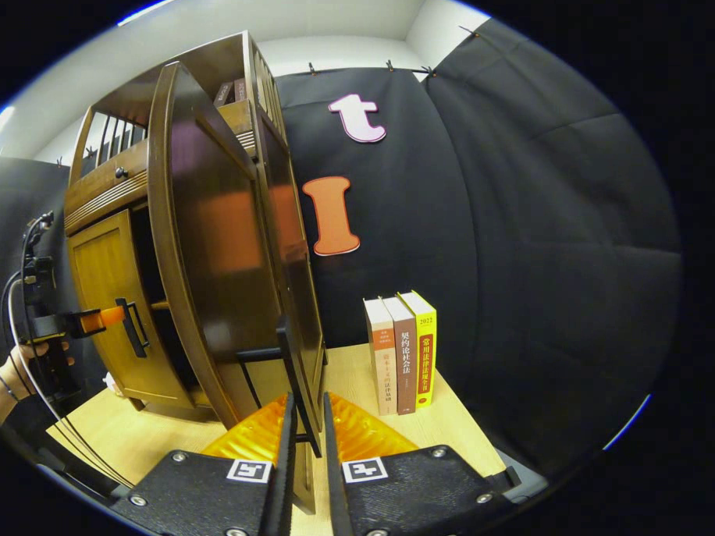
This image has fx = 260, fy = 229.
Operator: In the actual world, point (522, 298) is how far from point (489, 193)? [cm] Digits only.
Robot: 48.0
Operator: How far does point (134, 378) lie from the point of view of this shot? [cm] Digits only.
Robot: 39.5
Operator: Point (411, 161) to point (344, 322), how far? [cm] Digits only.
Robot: 83.0
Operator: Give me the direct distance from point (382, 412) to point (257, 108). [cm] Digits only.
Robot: 81.2
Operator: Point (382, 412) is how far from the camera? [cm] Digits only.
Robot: 52.0
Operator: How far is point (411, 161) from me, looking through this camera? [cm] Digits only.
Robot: 97.5
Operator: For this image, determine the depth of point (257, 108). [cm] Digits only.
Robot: 36.3
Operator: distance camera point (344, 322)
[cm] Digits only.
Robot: 102.6
